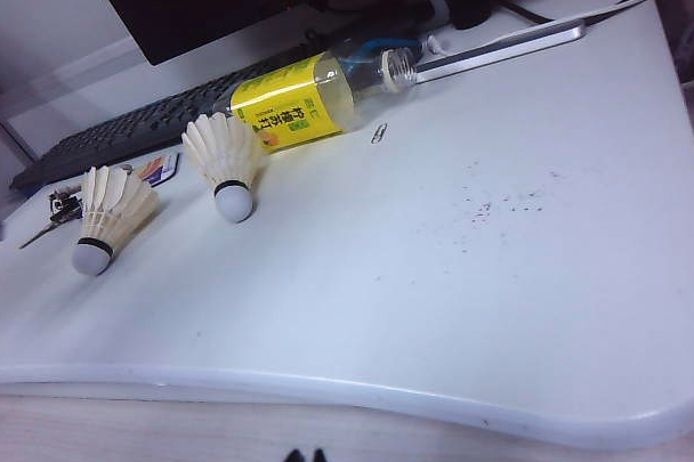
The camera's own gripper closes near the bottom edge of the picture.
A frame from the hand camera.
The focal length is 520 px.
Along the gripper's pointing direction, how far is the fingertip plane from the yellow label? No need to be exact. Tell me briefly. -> Approximately 36 centimeters.
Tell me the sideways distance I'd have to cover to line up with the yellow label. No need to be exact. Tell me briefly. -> Looks like 6 centimeters to the left.
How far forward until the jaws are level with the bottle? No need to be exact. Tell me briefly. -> Approximately 35 centimeters.
